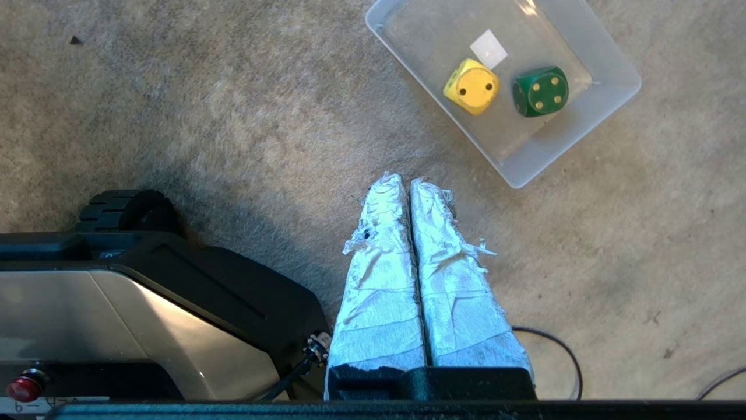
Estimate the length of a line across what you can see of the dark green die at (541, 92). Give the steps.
Physical size ≈ 5.3 cm
Endpoints: (535, 69), (547, 114)
Size in the image = √((547 − 535)² + (114 − 69)²) = 47 px
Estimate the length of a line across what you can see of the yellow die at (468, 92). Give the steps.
Physical size ≈ 5.0 cm
Endpoints: (459, 106), (486, 67)
Size in the image = √((486 − 459)² + (106 − 67)²) = 47 px
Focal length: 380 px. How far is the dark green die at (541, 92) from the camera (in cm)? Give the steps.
Distance = focal length × physical size / size in the image = 380 × 5.3 / 47 = 42.9 cm
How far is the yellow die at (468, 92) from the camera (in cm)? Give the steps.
Distance = focal length × physical size / size in the image = 380 × 5.0 / 47 = 40.4 cm
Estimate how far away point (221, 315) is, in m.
0.349
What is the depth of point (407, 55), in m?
0.465
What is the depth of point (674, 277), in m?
0.587
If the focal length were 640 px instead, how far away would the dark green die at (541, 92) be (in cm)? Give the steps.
Distance = focal length × physical size / size in the image = 640 × 5.3 / 47 = 72.2 cm
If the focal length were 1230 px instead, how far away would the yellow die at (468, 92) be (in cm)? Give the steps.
Distance = focal length × physical size / size in the image = 1230 × 5.0 / 47 = 130.9 cm
